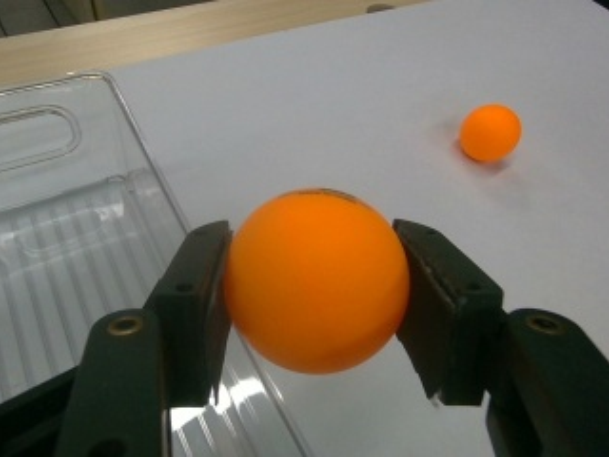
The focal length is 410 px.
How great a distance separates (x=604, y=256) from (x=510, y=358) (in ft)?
0.907

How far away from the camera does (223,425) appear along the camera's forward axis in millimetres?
183

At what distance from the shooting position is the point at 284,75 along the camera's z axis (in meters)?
0.335

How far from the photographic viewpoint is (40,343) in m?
0.186

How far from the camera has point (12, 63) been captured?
1.040 feet

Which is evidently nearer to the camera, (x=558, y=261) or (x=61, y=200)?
(x=61, y=200)

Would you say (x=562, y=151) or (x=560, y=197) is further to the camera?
(x=562, y=151)

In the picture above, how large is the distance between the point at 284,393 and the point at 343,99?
0.752 ft

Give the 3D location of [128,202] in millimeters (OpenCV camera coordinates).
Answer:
(-105, -15, 238)

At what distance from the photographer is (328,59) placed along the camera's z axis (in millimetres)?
357

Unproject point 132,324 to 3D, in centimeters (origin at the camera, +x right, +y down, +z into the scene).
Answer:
(-2.8, 1.6, 6.6)

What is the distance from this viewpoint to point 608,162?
0.347 metres

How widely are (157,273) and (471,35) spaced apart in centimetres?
38.9

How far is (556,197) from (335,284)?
0.305 meters

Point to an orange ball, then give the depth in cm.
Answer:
[314, 278], 6.6 cm

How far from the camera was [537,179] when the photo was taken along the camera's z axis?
31.9cm

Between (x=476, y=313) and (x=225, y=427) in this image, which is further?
(x=225, y=427)

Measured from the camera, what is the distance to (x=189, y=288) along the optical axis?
0.071 metres
